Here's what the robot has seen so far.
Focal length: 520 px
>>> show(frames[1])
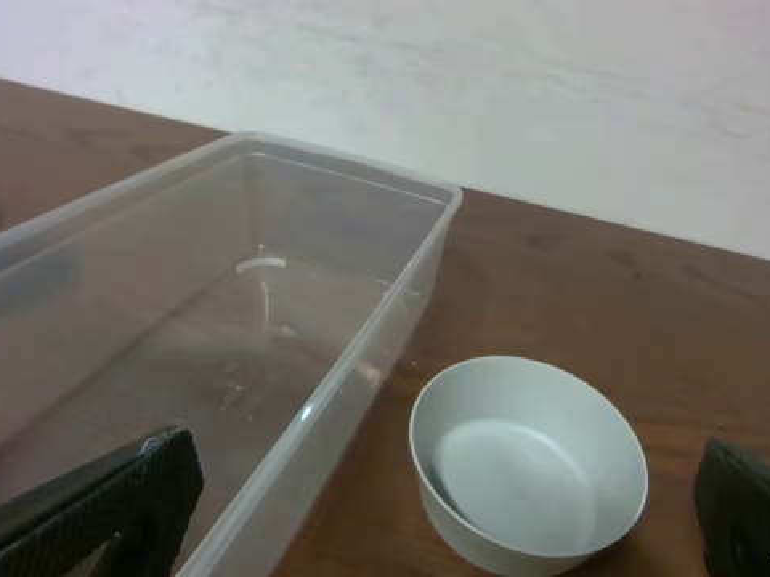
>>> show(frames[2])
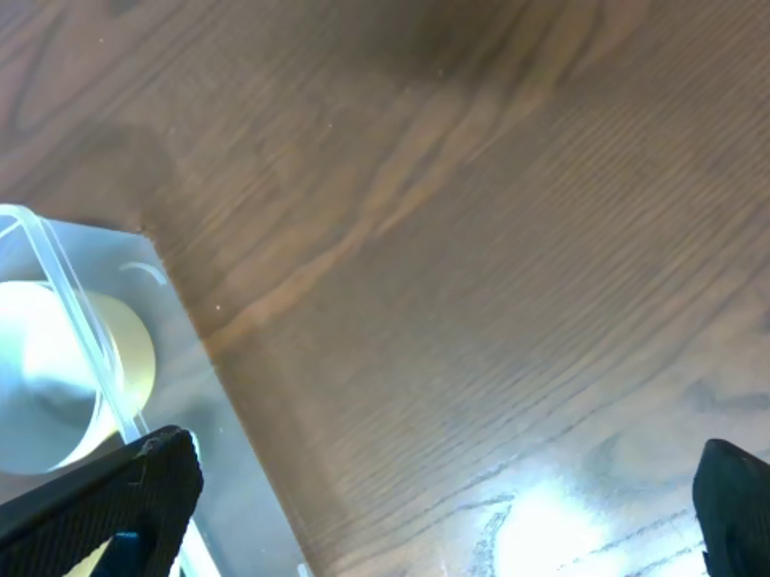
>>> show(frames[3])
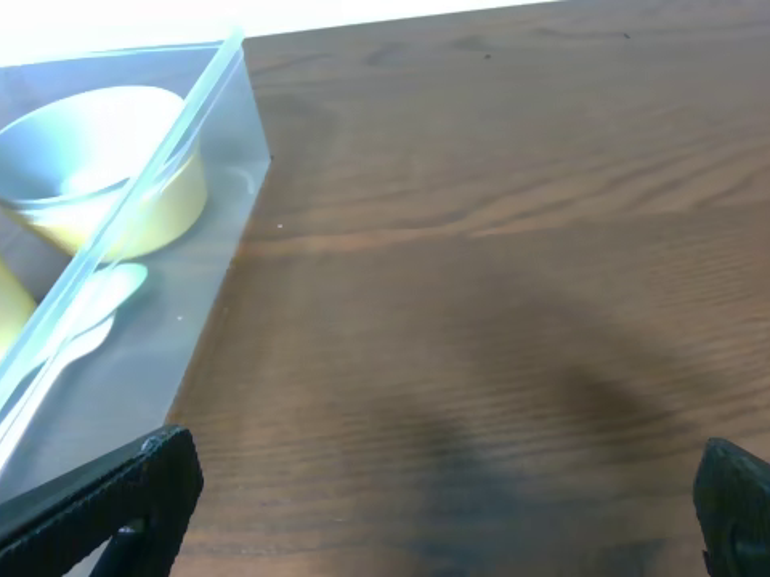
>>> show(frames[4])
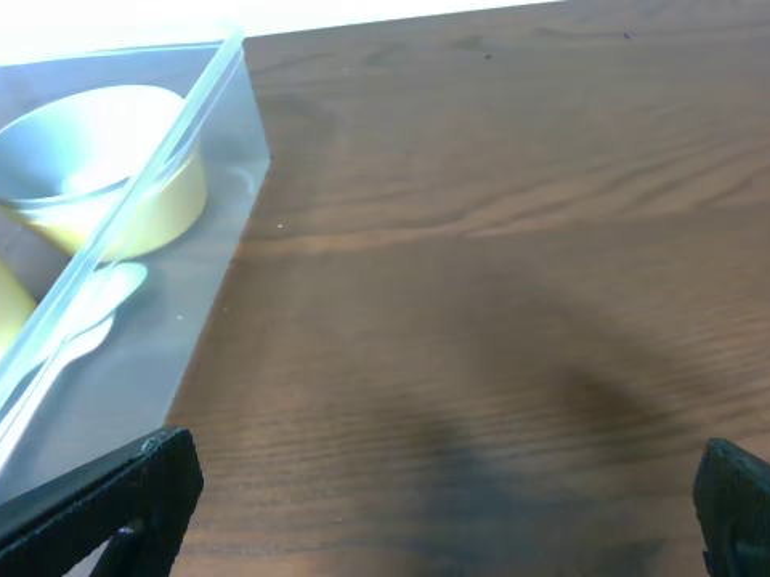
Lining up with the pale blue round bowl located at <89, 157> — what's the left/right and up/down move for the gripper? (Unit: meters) Slide 0.239 metres left and 0.006 metres up.
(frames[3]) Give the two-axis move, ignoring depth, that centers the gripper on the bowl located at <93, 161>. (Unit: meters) I'd say 0.237 metres left and 0.003 metres up.
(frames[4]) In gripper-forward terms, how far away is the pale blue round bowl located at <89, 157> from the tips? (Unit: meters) The pale blue round bowl located at <89, 157>: 0.280 metres.
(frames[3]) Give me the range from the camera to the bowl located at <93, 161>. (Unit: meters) The camera is 0.350 metres from the bowl located at <93, 161>.
